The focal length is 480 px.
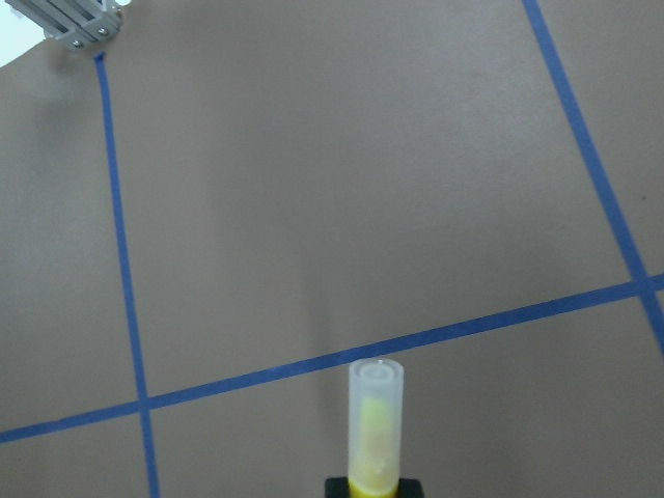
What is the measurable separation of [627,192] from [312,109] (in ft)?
0.81

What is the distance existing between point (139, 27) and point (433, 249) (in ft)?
1.24

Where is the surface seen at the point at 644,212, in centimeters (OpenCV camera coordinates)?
(21.0, -2.4, 32.1)

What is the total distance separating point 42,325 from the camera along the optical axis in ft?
1.50

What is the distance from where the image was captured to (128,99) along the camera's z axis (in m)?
0.48

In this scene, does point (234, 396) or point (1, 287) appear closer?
point (234, 396)

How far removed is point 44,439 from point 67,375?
6.1 centimetres

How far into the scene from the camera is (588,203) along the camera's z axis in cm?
33.2

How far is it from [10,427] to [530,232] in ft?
1.60

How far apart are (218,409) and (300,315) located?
0.333ft

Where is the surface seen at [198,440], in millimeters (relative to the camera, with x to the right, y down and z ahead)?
(-108, 156, 387)

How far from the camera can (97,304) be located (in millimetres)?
442

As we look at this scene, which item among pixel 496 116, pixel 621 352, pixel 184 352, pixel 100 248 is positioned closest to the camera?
pixel 621 352

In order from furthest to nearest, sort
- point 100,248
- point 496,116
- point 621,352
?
1. point 100,248
2. point 496,116
3. point 621,352

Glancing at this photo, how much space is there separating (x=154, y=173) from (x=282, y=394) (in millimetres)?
238

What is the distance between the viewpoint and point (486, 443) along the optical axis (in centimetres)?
32.4

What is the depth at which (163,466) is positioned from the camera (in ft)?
1.29

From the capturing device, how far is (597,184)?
13.10 inches

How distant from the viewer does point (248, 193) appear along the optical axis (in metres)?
0.42

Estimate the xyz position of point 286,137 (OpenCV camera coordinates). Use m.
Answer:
(-0.039, -0.095, 0.414)

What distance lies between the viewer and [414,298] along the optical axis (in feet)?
1.17

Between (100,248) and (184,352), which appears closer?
(184,352)

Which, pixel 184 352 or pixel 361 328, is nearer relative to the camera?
pixel 361 328
